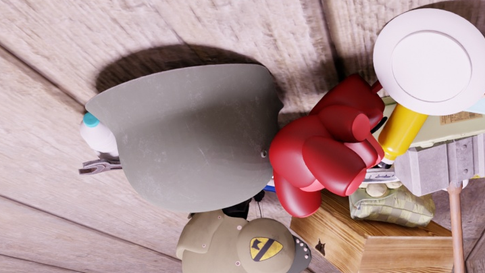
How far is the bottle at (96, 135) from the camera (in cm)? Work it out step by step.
Opposite edges: (81, 122), (118, 154)
Actual size ~ 6.8 cm
Size in pixels = sqrt((118 - 81)**2 + (154 - 122)**2) = 49 px
Focal length ~ 620 px
Distance from the camera = focal length * actual size / size in pixels = 620 * 6.8 / 49 = 86.0 cm
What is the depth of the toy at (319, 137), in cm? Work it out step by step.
Opposite edges: (275, 192), (384, 106)
Actual size ~ 17.4 cm
Size in pixels = sqrt((384 - 275)**2 + (192 - 106)**2) = 139 px
Distance from the camera = focal length * actual size / size in pixels = 620 * 17.4 / 139 = 77.6 cm
